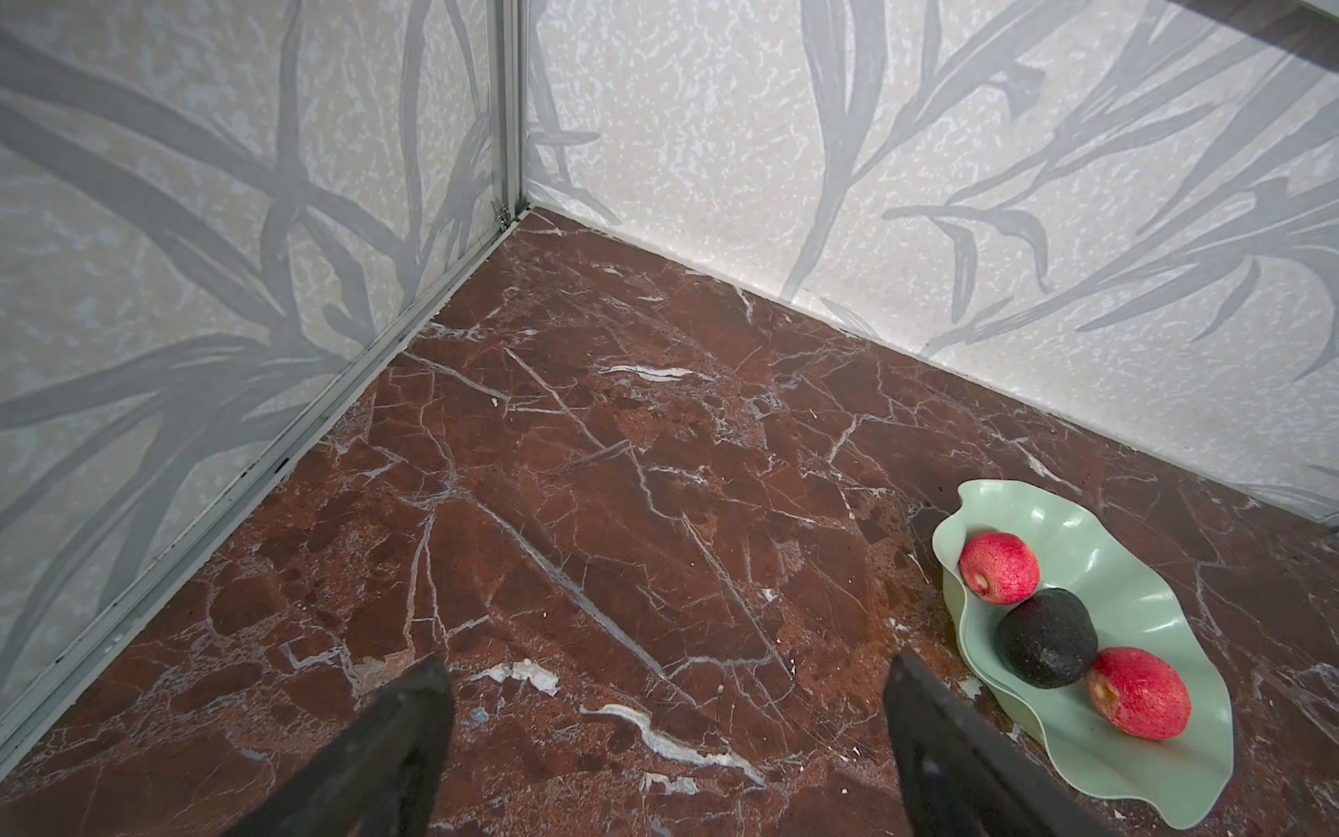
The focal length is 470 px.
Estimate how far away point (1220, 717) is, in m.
0.343
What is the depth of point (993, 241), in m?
0.533
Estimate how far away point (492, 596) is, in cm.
32.9
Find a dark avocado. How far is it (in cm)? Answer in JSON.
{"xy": [1043, 632], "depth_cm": 35.7}
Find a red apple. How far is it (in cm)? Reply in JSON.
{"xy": [1137, 690], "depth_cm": 33.7}
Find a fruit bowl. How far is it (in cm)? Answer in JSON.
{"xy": [1174, 774], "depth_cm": 32.4}
